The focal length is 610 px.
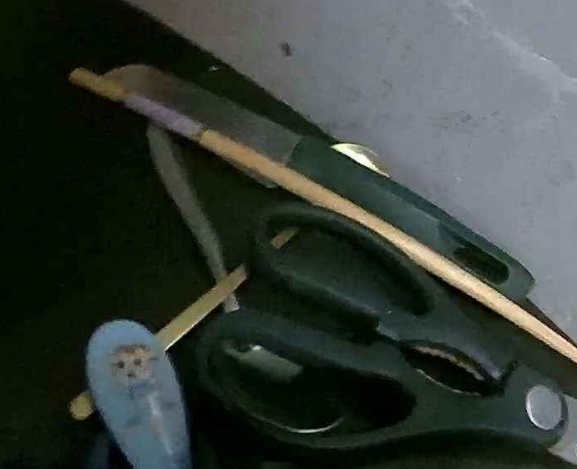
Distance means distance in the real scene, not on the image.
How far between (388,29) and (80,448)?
16.5 centimetres

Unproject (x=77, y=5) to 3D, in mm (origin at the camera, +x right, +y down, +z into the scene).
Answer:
(-98, -115, 280)

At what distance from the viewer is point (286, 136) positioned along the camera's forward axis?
224mm

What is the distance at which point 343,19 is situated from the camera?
21.7 cm

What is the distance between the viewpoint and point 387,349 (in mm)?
165

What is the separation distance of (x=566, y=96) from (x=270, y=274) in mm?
105

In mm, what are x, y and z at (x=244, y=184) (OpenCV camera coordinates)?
(-15, -17, 210)

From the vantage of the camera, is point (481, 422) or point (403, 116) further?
point (403, 116)

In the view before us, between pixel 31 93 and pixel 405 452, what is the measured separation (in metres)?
0.194

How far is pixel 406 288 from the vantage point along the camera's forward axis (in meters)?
0.183

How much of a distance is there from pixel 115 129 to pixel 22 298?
3.11 inches

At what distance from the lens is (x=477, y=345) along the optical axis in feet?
0.560

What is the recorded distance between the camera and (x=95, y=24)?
0.270 m

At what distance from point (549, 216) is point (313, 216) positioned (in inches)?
3.20

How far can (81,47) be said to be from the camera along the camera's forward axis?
257 millimetres

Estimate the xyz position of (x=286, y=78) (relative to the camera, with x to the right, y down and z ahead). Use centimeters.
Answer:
(0.1, -6.4, 25.4)

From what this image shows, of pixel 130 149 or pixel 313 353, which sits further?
pixel 130 149

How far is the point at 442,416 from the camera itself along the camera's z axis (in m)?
0.156

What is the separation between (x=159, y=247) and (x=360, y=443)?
0.294 feet

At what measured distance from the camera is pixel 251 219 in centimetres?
19.8
